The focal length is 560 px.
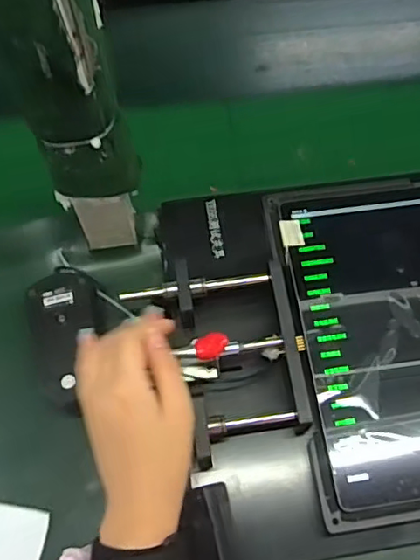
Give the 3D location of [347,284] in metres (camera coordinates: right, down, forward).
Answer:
(0.114, 0.004, 0.457)

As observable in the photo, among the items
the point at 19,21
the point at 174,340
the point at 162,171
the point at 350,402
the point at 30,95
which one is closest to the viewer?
the point at 19,21

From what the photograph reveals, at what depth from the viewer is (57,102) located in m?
0.337

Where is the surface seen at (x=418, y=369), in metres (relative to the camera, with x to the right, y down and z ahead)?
(0.162, 0.070, 0.426)

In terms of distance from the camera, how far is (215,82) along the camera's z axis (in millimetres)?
654

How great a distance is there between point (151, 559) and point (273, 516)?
0.106 metres

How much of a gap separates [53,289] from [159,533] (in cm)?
21.5

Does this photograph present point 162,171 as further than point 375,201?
Yes

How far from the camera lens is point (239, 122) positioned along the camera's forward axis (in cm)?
60.8

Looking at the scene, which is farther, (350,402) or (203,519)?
(350,402)

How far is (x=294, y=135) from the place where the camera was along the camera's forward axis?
22.84 inches

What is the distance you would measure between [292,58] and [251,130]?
119mm

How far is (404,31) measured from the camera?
0.650m

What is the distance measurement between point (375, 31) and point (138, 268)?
401mm

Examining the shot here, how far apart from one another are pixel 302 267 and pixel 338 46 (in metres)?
0.322

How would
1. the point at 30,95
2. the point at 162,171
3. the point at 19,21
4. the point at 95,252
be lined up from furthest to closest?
the point at 162,171, the point at 95,252, the point at 30,95, the point at 19,21

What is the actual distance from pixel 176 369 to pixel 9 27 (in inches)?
8.52

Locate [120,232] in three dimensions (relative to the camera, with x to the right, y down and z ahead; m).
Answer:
(-0.076, -0.040, 0.483)

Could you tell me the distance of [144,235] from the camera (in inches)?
19.87

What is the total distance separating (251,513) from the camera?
40.5 cm

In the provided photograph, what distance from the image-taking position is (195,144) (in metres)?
0.600

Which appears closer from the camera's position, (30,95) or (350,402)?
(30,95)

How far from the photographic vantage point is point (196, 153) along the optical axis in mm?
596
